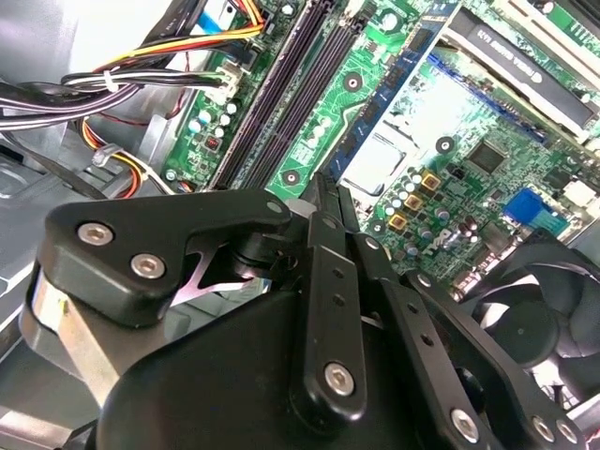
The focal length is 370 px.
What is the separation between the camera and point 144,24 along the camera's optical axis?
9.19 inches

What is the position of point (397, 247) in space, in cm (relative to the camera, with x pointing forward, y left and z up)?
(28.7, -7.6, -1.9)

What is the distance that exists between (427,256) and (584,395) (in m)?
0.14

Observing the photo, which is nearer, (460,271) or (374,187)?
(374,187)

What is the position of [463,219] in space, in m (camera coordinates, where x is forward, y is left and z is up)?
(0.274, -0.122, 0.002)

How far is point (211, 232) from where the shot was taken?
0.311 feet

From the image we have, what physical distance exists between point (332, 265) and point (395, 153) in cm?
16.8

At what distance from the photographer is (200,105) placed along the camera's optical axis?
9.40 inches

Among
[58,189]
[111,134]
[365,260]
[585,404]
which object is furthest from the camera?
[111,134]

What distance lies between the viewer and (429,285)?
123mm

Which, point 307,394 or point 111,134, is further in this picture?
point 111,134

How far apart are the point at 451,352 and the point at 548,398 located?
2.5 centimetres

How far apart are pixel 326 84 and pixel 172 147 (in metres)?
0.12

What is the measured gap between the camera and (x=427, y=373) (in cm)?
7.5

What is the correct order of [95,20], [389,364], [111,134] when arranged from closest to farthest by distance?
[389,364] < [95,20] < [111,134]

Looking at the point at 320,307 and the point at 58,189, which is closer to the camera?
the point at 320,307

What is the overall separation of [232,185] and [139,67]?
0.10m

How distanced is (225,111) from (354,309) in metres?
0.18

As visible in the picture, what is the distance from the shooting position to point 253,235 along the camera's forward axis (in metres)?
0.11

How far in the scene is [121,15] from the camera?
0.23 m

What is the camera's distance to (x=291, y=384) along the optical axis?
0.07 meters

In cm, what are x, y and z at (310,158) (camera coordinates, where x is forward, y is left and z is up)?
(25.5, -0.8, 4.3)

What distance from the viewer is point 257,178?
25.9cm
